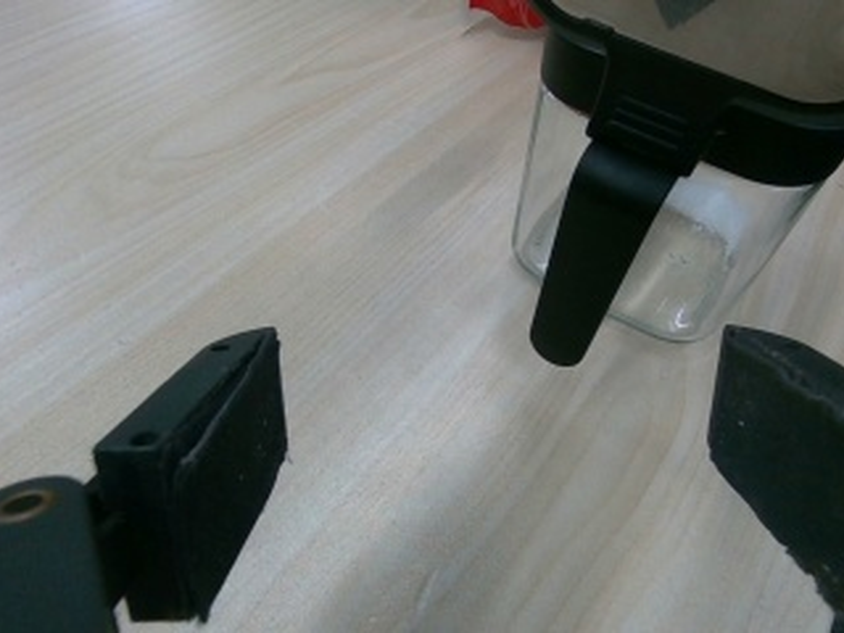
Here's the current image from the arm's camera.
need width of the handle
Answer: 17 mm
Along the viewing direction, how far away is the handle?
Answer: 116 mm
